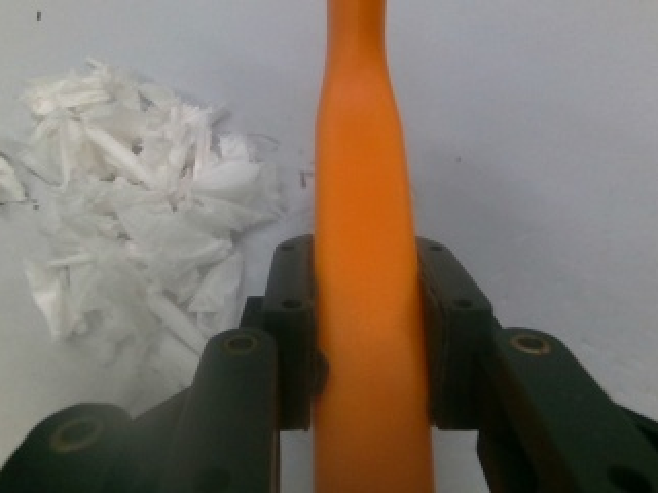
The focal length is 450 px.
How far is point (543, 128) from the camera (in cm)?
18.7
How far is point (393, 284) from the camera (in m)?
0.089
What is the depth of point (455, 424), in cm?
7.9
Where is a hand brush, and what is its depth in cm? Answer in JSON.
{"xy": [362, 206], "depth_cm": 9.6}
